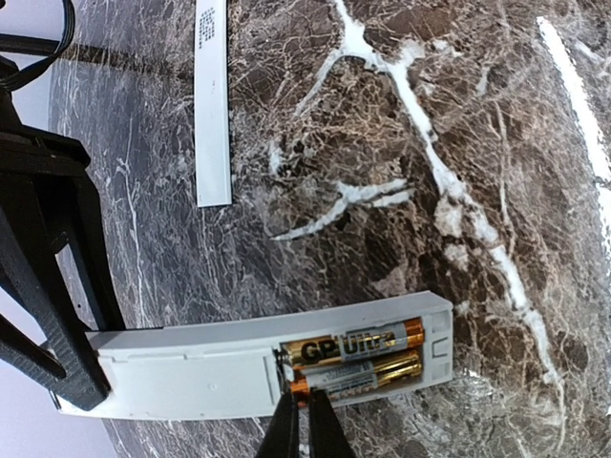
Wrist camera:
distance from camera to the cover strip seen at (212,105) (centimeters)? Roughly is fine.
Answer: 17 cm.
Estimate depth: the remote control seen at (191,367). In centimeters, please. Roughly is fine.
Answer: 9 cm.
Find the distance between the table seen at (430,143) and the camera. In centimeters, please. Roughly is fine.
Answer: 11 cm.
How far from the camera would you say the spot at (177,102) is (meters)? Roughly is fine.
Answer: 0.20 m.
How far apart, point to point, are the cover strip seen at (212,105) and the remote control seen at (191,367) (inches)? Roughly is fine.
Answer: 6 in.
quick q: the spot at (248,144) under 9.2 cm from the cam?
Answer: No.
